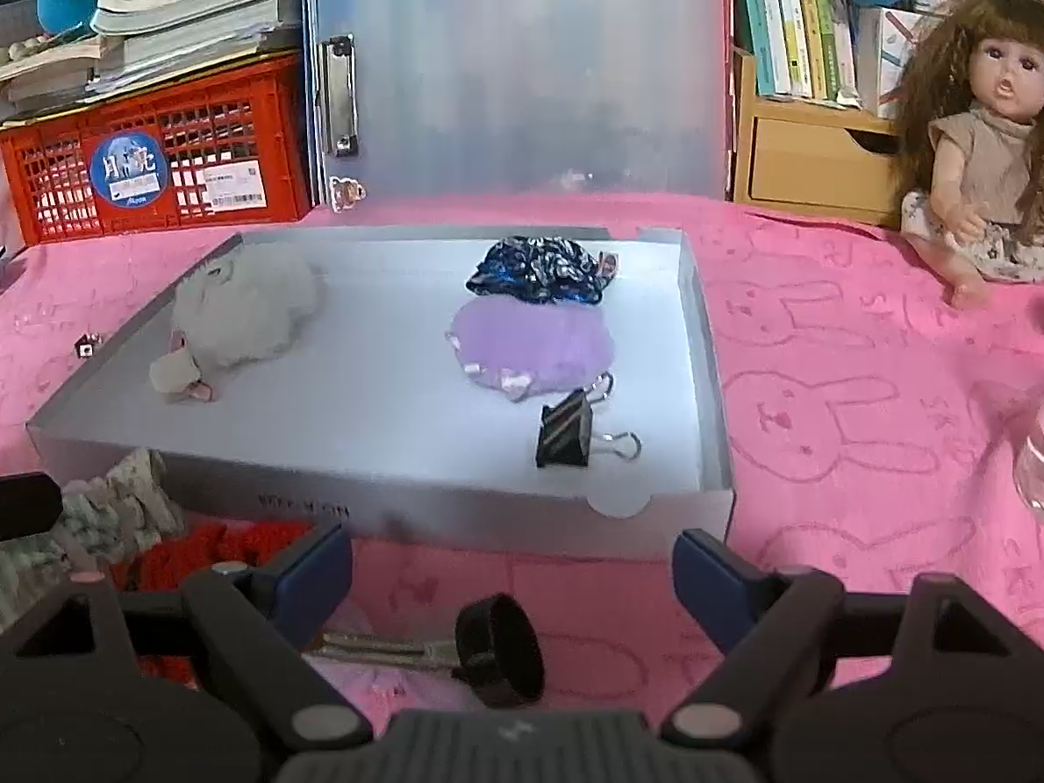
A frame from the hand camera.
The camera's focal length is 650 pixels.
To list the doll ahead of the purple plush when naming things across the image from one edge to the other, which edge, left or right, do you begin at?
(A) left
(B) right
B
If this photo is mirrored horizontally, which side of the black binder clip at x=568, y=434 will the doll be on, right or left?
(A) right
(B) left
B
